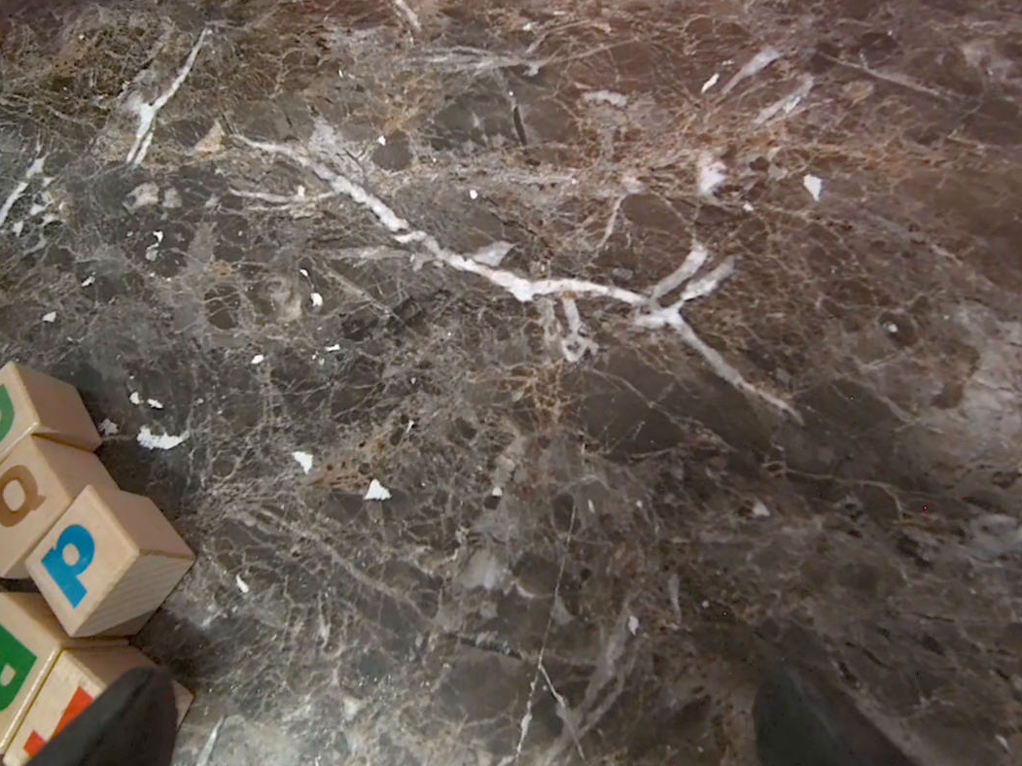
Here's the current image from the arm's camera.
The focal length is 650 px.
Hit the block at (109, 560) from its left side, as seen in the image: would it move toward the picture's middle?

Yes.

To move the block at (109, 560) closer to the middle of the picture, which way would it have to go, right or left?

Right.

